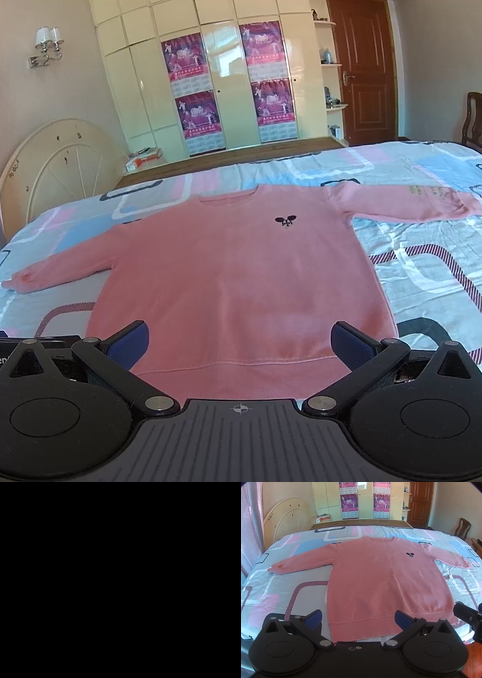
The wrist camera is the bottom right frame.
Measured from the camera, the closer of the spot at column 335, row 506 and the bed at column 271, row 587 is the bed at column 271, row 587.
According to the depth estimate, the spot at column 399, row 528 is 78.1cm from the camera.
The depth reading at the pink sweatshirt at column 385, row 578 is 42.6cm.
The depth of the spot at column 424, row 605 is 33.5cm.
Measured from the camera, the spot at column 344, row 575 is 44.9cm away.
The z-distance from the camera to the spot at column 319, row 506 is 213.4cm.
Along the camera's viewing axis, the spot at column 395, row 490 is 188.3cm out.
